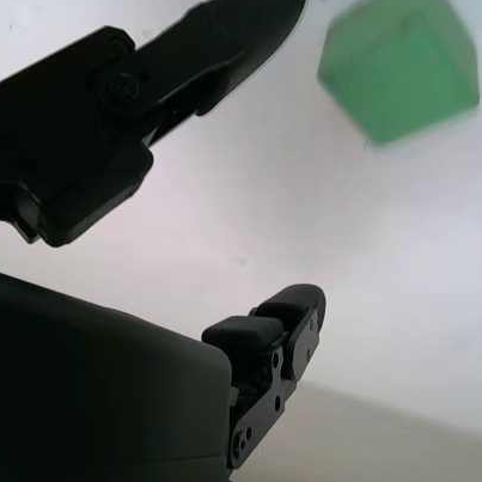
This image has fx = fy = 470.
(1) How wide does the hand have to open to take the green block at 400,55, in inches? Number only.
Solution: 2.6
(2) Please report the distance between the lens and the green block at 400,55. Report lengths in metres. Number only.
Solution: 0.188
